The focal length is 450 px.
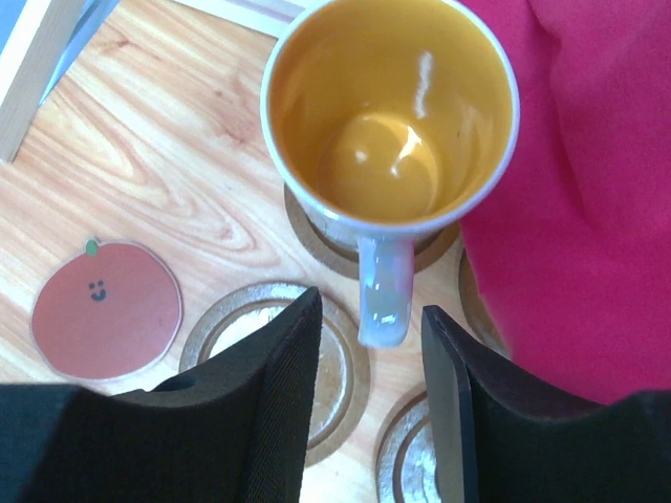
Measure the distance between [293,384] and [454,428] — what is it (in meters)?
0.04

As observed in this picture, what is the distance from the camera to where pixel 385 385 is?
0.27 m

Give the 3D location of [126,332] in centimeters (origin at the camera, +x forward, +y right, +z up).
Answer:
(27.7, -12.4, -4.8)

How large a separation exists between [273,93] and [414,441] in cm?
20.6

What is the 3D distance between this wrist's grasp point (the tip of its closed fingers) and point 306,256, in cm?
13.3

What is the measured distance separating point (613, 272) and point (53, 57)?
330 millimetres

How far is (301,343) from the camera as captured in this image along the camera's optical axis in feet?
0.38

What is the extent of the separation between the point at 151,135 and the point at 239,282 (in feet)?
0.35

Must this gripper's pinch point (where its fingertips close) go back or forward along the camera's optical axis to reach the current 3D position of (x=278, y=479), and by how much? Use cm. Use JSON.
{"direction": "back", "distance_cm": 5.6}

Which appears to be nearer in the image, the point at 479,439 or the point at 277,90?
the point at 479,439

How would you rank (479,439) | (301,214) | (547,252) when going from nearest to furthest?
(479,439)
(547,252)
(301,214)

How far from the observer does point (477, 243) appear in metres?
0.22

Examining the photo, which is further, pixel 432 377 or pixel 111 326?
pixel 111 326

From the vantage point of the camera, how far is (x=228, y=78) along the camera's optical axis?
0.945 feet

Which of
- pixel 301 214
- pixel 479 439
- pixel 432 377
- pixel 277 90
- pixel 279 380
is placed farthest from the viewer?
pixel 301 214

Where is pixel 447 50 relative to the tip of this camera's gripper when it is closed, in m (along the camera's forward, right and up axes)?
(0.014, 0.029, 0.093)

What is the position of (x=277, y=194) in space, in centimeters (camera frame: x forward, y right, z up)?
(28.1, -3.5, 3.5)

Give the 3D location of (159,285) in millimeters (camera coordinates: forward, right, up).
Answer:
(279, -104, -20)

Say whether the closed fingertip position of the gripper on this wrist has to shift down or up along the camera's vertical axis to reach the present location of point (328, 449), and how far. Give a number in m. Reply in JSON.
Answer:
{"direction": "down", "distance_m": 0.095}

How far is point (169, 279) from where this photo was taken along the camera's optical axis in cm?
27.9

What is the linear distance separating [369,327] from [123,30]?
25.4 cm

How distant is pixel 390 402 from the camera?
26.9cm

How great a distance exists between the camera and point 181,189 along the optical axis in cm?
28.4

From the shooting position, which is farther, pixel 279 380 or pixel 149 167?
pixel 149 167

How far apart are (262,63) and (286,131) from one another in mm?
143

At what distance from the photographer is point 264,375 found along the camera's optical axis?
8.5cm

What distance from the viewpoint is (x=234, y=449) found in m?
0.06
